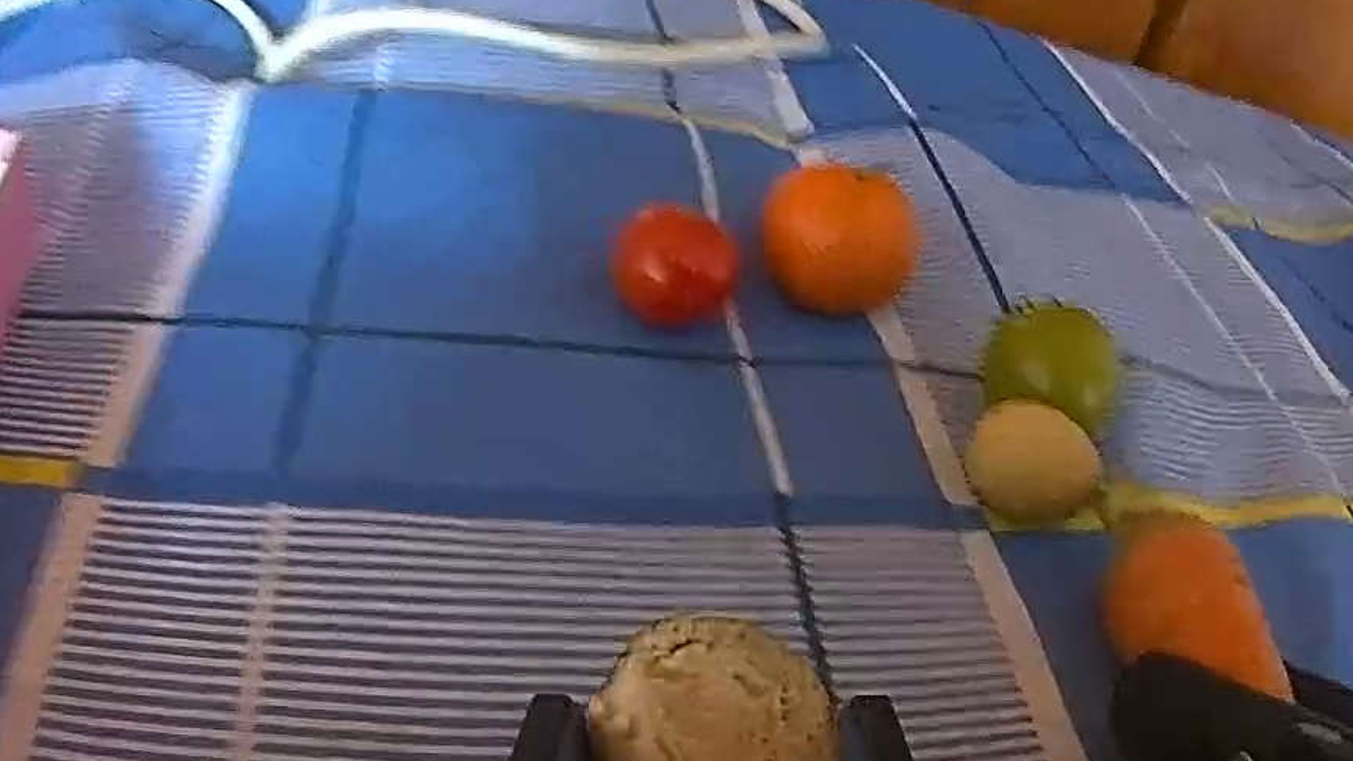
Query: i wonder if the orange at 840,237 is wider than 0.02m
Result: yes
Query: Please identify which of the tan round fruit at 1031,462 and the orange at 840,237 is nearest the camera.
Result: tan round fruit
